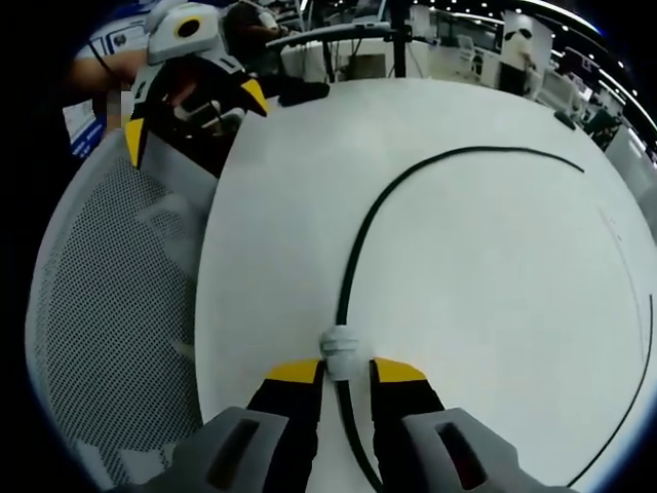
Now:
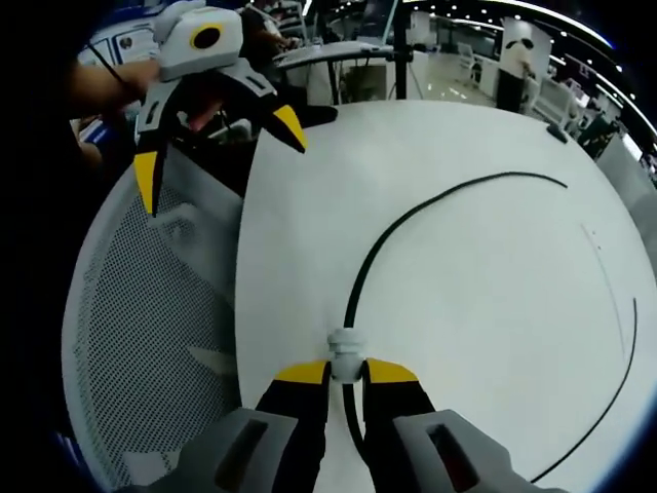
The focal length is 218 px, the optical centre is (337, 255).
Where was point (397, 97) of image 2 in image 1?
[396, 75]
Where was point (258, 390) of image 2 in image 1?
[223, 405]
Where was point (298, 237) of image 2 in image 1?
[275, 218]
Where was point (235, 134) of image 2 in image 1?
[229, 123]
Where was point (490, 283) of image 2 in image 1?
[512, 273]
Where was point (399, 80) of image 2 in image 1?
[398, 61]
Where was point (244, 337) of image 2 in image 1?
[208, 340]
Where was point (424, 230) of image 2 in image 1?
[430, 207]
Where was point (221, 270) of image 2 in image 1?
[190, 260]
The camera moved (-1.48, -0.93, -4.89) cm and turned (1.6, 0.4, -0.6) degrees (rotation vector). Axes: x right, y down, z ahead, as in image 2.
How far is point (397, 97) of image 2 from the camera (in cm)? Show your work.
Same point in image 1: (396, 75)
Lens distortion: too large to triangulate
Depth ≈ 54.2 cm
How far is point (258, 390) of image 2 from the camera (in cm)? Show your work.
Same point in image 1: (223, 405)
Lens distortion: too large to triangulate
Depth ≈ 16.6 cm
